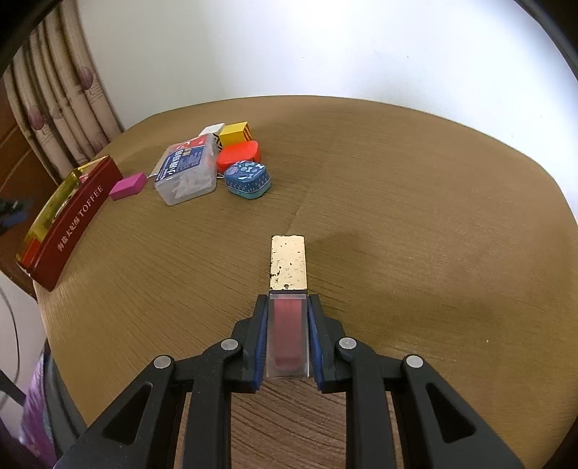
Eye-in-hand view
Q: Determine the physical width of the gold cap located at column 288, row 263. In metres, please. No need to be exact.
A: approximately 0.02 m
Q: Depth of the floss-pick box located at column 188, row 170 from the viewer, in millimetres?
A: approximately 186 mm
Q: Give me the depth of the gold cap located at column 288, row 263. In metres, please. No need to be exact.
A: approximately 0.12 m
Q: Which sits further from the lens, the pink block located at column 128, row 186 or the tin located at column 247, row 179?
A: the pink block
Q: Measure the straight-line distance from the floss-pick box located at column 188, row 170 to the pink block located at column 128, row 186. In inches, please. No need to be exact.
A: approximately 5 in
